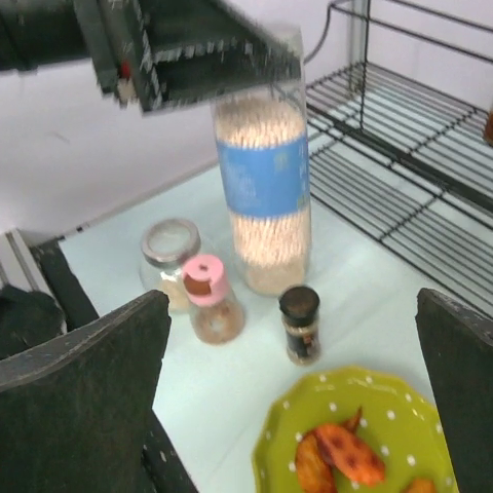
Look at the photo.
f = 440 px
Input: Tell the distance of the fingers tips to the green plate at (400, 426). (Unit: cm)
Output: About 35.7 centimeters
Input: In which direction and by how much should the end effector translate sideways to align with the jar at (215, 310)? (Unit: cm)
Output: Left by 8.7 centimeters
Input: Which way is the pink cap at (206, 281) from the fingertips, left or right, and how far? (Unit: cm)
Output: Left by 9.1 centimeters
Input: What's the approach distance from the fingertips to the pink cap at (206, 281)? (Unit: cm)
Output: About 18.8 centimeters
Input: Is the lid at (169, 241) right of the gripper or left of it?
Output: Left
Input: Work out how far the lid at (169, 241) is from the camera's viewpoint. (Unit: cm)
Output: About 51.6 centimeters
